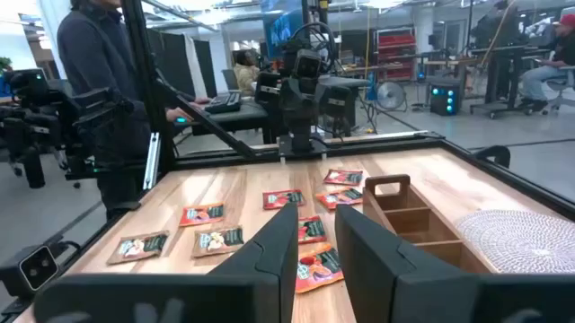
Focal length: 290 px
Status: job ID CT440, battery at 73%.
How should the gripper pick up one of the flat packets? Gently pinch it by an edge.
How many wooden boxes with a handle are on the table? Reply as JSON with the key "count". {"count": 1}
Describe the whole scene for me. A light wooden table with a black frame around it holds several colourful flat packets, a wooden box with a handle and compartments, and a round woven mat. Black gripper fingers reach in from the bottom of the view. Behind the table is a large workshop-like room with people, desks and equipment.
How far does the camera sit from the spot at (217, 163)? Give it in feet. 2.6 feet
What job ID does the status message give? The job ID is CT440.
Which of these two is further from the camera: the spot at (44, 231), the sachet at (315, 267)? the spot at (44, 231)
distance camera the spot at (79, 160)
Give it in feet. 2.6 feet
